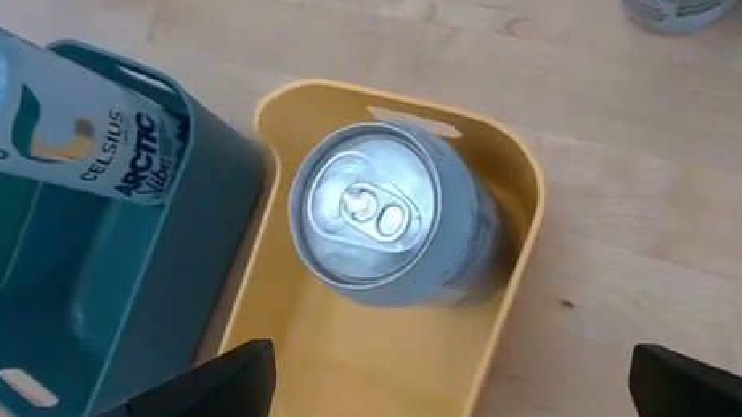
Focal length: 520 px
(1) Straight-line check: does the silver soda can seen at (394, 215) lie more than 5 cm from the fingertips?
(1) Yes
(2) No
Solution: (1)
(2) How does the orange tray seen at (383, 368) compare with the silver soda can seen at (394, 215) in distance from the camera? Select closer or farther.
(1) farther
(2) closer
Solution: (1)
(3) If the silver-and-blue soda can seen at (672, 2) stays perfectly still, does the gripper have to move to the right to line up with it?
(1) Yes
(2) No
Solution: (1)
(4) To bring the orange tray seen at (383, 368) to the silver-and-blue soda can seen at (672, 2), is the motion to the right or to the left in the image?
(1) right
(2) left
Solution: (1)
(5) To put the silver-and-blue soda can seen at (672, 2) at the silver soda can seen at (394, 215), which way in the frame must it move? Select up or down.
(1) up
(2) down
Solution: (2)
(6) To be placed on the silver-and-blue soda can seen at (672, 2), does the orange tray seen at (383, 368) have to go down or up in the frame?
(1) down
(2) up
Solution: (2)
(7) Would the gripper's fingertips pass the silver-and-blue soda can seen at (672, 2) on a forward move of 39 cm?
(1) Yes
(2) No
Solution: (1)
